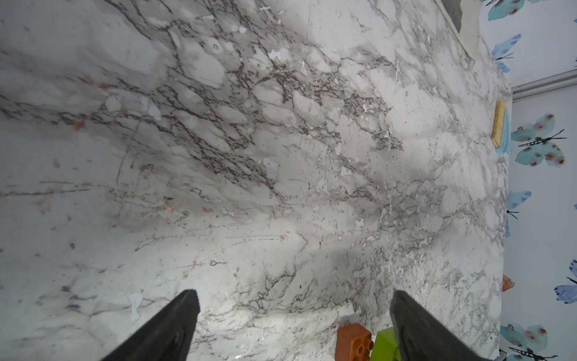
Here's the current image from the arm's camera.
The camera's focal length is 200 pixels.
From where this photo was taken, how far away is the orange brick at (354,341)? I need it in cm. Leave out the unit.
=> 19.9
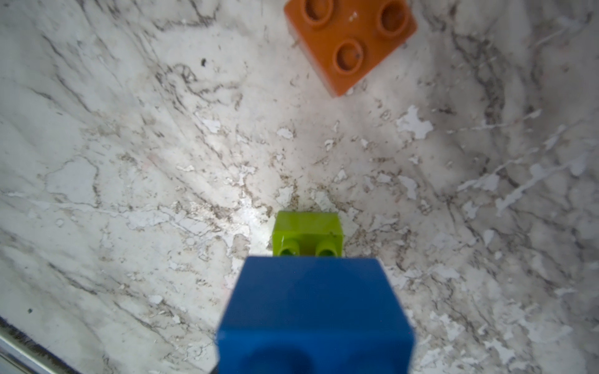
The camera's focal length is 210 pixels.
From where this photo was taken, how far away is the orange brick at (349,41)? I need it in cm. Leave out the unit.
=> 6.5
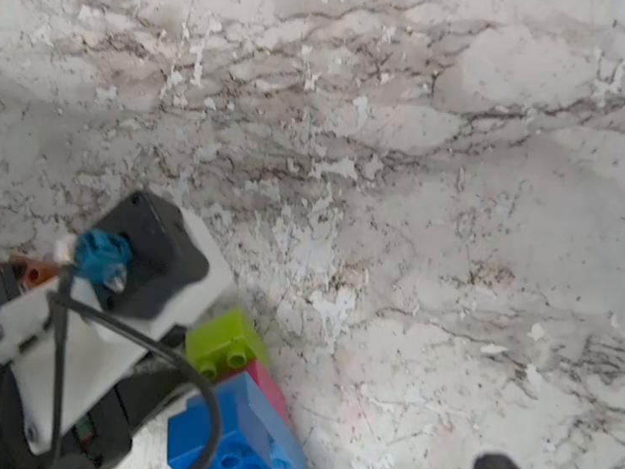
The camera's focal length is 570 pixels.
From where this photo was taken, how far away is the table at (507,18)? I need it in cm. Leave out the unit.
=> 31.7
